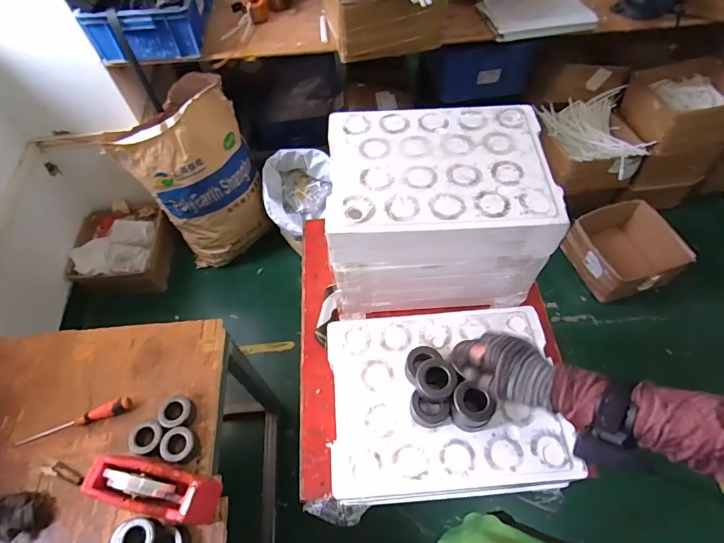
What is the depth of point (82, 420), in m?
0.788
